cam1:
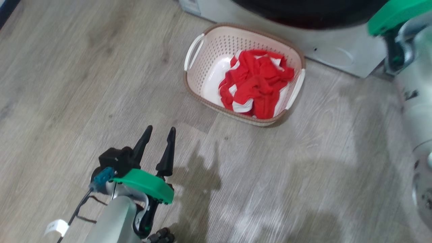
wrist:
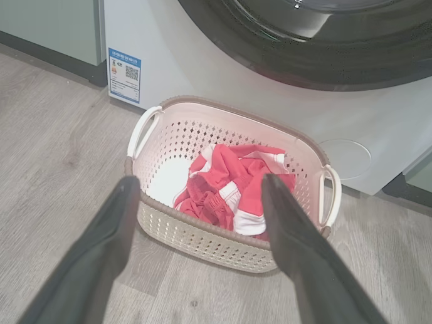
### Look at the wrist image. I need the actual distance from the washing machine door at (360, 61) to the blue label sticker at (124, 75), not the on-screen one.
Approximately 437 millimeters

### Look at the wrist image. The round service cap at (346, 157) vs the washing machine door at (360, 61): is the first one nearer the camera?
No

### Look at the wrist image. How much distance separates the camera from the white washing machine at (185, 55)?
Approximately 547 millimeters

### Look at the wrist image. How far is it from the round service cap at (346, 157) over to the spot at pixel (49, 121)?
Approximately 613 millimeters

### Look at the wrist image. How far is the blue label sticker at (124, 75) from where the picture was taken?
Approximately 627 millimeters

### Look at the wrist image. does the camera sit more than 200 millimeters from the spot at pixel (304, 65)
Yes

